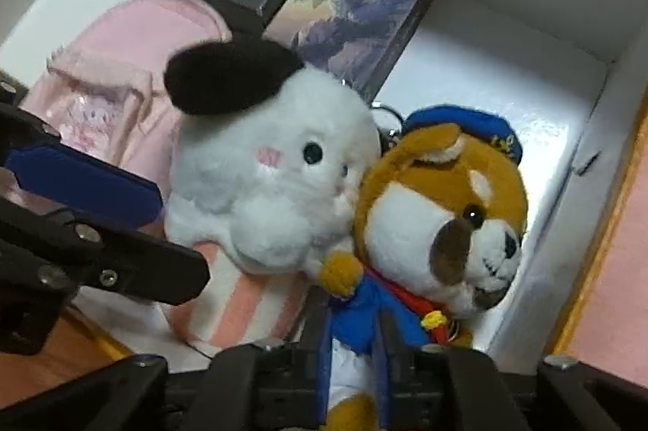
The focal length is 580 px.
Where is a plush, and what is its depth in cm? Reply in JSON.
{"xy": [439, 226], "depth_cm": 18.3}
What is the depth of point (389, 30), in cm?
25.3
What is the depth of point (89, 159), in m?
0.176
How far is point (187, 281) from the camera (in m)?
0.159
